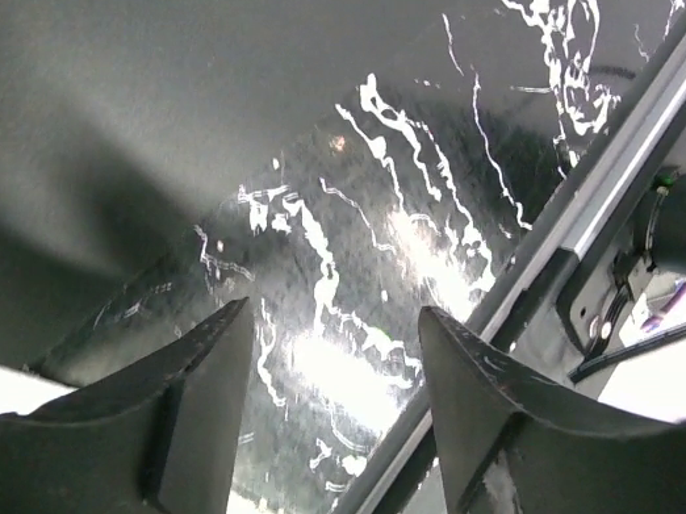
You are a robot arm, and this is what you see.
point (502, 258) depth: 10 inches
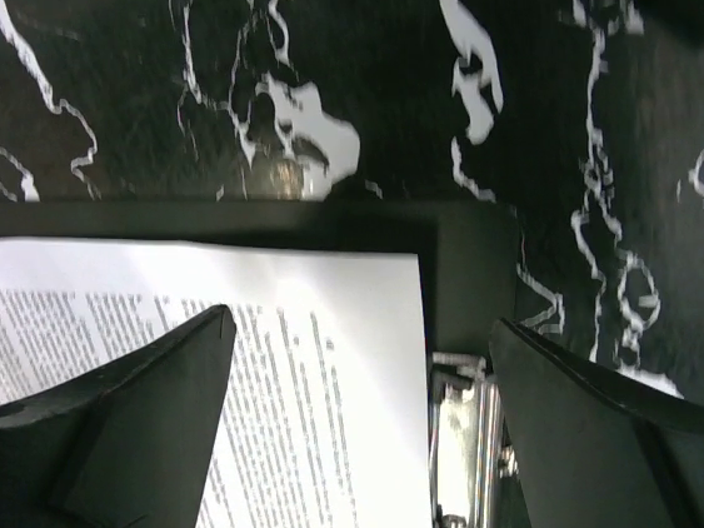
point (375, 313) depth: 7 inches
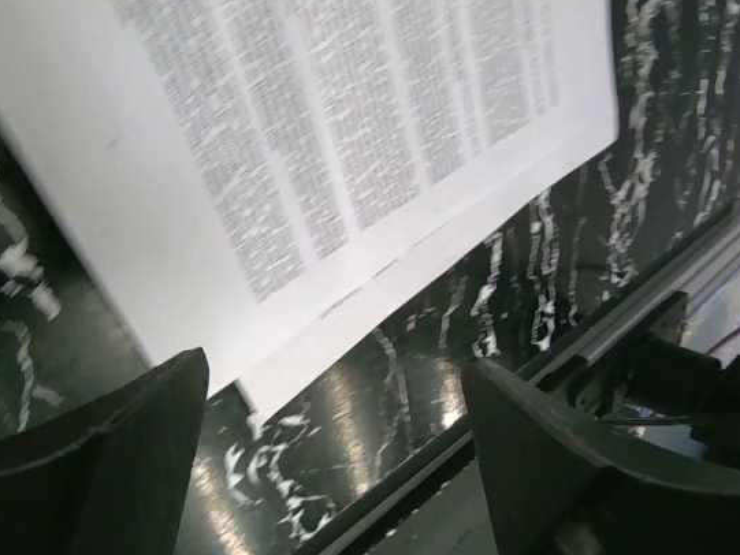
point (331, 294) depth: 10 inches
